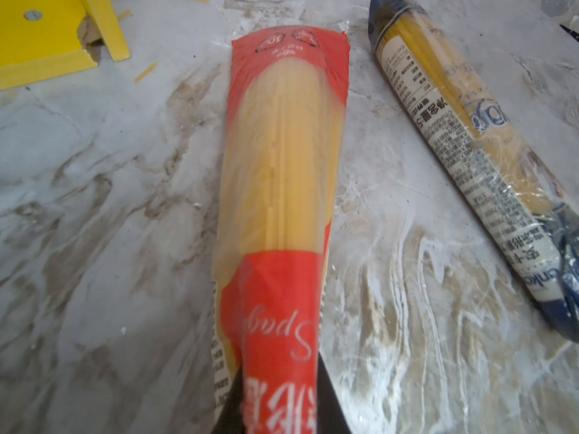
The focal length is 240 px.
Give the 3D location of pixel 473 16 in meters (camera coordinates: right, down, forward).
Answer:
(0.222, -0.225, 0.306)

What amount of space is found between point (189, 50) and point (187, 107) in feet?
0.18

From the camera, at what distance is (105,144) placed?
0.15 meters

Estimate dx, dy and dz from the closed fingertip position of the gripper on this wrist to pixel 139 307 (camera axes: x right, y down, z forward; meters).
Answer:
(-0.074, -0.012, 0.029)

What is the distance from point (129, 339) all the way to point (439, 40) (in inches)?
11.06

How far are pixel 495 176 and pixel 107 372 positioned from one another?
253mm

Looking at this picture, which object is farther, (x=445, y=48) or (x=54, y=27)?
(x=445, y=48)

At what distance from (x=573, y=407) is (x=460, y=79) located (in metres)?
0.21

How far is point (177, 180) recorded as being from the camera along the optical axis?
151 millimetres

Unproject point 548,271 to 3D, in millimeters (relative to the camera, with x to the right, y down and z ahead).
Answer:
(165, 33, 155)

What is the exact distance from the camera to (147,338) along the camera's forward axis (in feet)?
0.38

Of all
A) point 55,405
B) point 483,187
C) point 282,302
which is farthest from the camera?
point 483,187

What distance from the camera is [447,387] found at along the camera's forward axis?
0.448 ft

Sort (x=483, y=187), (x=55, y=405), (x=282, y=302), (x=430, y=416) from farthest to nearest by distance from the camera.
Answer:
(x=483, y=187) → (x=430, y=416) → (x=55, y=405) → (x=282, y=302)

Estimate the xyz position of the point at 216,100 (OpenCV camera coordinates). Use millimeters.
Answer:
(-53, -79, 180)

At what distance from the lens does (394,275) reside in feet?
0.51

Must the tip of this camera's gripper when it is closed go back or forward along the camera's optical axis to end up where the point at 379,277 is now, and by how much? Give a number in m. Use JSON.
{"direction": "forward", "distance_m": 0.062}

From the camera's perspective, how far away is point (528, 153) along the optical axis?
0.570 ft

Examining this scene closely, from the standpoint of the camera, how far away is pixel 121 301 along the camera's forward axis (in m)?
0.12

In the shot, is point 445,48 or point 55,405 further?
point 445,48

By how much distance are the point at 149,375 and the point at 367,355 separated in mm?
113

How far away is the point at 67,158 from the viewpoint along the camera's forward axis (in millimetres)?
142

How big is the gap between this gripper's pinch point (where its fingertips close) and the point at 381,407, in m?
0.07

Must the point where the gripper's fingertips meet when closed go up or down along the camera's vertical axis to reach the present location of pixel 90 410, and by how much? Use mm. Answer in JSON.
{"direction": "down", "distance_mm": 25}

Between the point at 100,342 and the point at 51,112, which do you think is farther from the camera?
the point at 51,112

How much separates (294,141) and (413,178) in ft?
0.44

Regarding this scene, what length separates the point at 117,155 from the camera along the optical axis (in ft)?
0.49
